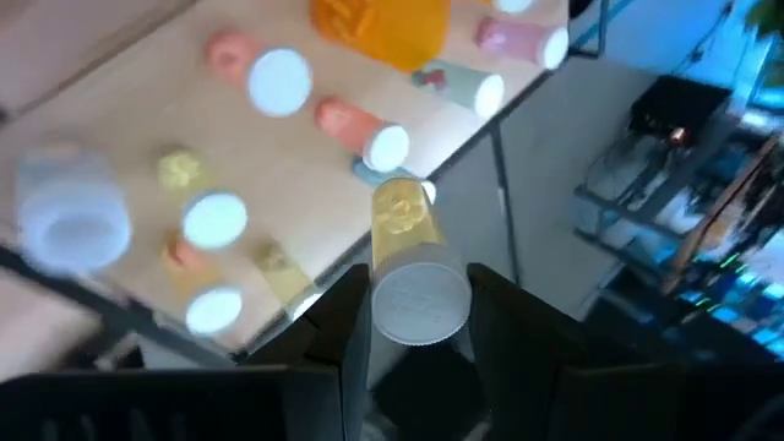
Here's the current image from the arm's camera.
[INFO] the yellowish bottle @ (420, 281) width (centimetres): 2.1
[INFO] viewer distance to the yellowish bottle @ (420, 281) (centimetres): 9.4
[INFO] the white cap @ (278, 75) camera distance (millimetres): 156
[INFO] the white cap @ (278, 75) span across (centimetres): 2.6
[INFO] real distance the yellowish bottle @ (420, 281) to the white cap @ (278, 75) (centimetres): 10.7
